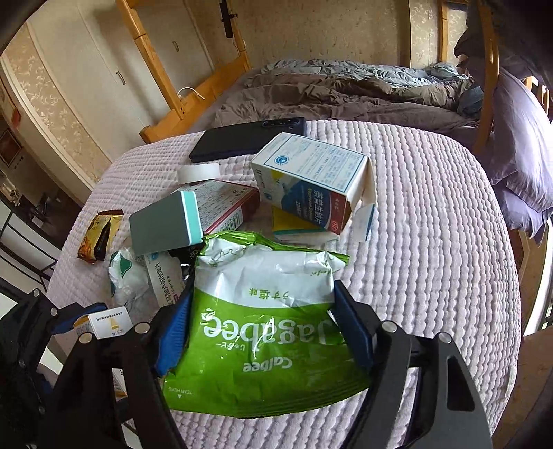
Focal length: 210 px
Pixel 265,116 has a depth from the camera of 94cm.
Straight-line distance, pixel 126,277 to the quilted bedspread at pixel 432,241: 28cm.
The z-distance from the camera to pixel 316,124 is 26cm.
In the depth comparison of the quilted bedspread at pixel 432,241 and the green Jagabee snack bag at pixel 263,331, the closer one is the green Jagabee snack bag.
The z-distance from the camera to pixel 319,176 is 13cm.
